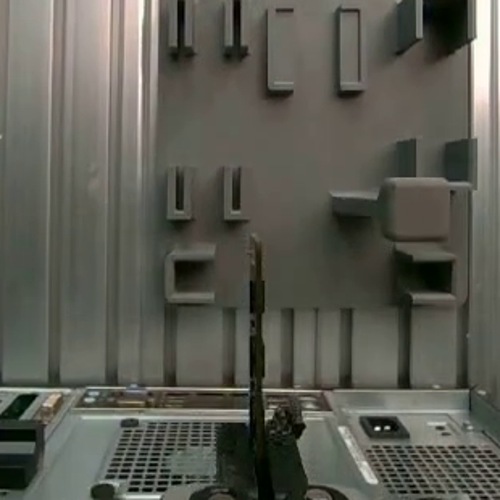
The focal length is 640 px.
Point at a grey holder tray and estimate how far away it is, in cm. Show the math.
Position in the image: (315, 116)
Edge pixels: (155, 146), (475, 146)
Size in pixels = 475 − 155 = 320 px
Real size ≈ 20.3 cm
Depth = focal length × real size / size in pixels = 640 × 20.3 / 320 = 40.6 cm
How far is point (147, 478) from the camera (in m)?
0.297
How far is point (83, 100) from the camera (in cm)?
43.5
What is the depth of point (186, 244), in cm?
42.8
